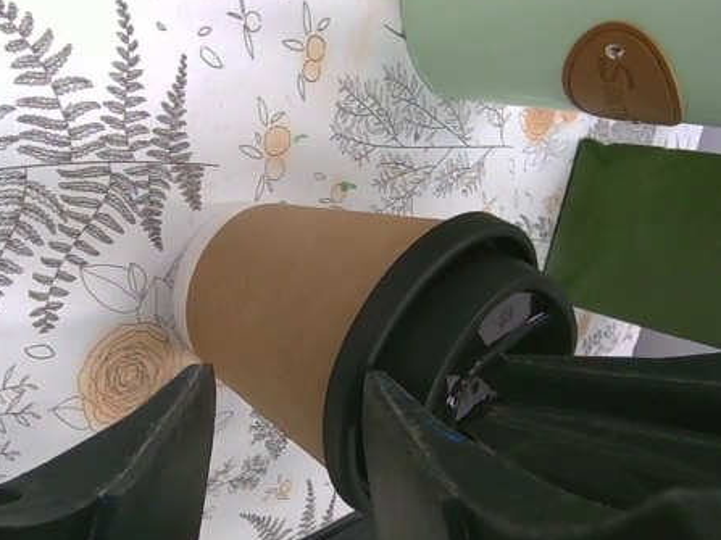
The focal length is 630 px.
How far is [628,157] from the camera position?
426mm

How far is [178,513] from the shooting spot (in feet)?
0.313

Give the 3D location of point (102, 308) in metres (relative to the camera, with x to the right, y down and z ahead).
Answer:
(-0.081, 0.012, 0.192)

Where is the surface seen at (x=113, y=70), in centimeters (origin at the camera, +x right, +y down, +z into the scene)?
(-7.0, -5.7, 17.6)

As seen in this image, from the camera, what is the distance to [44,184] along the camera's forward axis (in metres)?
0.168

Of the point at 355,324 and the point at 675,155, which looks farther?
the point at 675,155

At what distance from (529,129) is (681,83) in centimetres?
16.3

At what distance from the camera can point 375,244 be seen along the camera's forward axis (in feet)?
0.540

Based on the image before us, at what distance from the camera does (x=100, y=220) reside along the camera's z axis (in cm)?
18.4

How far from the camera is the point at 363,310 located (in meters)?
0.149

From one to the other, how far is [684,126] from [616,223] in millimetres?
257

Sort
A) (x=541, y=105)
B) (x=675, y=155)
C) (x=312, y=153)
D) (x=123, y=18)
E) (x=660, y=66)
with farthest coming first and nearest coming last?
(x=675, y=155), (x=541, y=105), (x=312, y=153), (x=660, y=66), (x=123, y=18)

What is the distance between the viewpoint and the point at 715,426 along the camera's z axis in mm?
156

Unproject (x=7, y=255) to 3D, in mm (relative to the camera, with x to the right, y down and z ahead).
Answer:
(-97, -4, 164)

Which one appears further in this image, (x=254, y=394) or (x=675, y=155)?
(x=675, y=155)

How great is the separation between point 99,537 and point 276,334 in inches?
4.45

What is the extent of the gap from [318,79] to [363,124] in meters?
0.034

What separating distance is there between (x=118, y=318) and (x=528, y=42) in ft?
0.574

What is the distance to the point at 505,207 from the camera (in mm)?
388

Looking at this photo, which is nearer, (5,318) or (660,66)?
(5,318)

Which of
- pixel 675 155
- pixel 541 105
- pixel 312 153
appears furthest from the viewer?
pixel 675 155

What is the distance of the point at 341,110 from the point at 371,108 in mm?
19

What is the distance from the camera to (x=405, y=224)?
0.170 m
